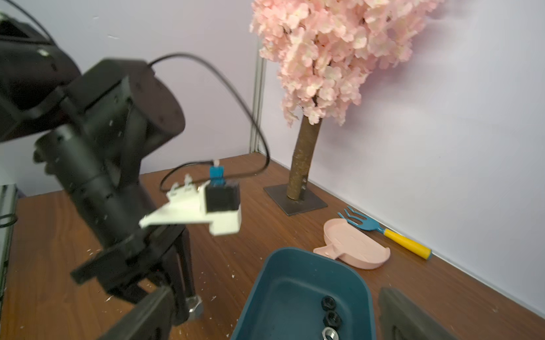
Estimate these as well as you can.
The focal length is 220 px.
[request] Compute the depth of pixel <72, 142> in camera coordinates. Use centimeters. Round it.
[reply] 19 centimeters.
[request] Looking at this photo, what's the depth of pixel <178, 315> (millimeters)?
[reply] 222 millimeters.
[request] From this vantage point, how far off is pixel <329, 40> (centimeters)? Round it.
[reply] 43 centimeters.
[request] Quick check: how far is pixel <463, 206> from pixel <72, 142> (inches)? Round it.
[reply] 27 inches.
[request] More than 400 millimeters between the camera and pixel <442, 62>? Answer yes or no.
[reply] Yes.
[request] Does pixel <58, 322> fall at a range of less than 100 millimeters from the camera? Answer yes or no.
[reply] No.
